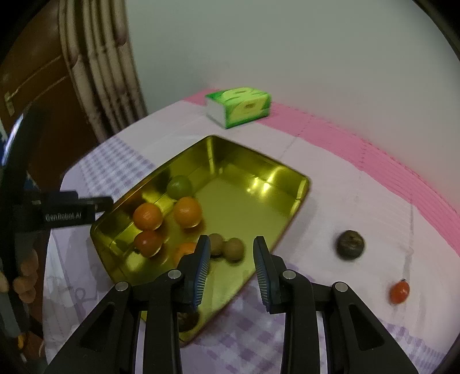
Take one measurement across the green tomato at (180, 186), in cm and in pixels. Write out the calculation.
True span ≈ 3.6 cm
Endpoints: (166, 191), (191, 183)
Span in the image = √((191 − 166)² + (191 − 183)²) = 26 px
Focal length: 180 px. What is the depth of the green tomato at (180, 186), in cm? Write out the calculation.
Distance from the camera = focal length × true span ÷ span in the image = 180 × 3.6 ÷ 26 = 24.9 cm
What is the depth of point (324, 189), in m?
0.26
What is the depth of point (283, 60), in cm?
37.0
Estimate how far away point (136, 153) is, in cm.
34.0
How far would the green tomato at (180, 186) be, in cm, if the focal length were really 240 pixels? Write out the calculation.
Distance from the camera = focal length × true span ÷ span in the image = 240 × 3.6 ÷ 26 = 33.2 cm
